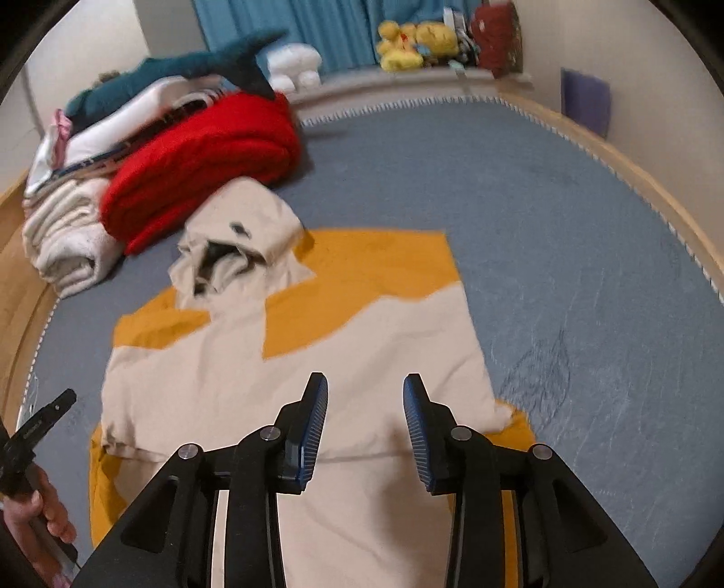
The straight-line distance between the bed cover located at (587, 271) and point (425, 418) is 0.38 meters.
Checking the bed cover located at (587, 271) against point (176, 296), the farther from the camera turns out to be point (176, 296).
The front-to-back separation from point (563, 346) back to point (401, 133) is 0.43 meters.
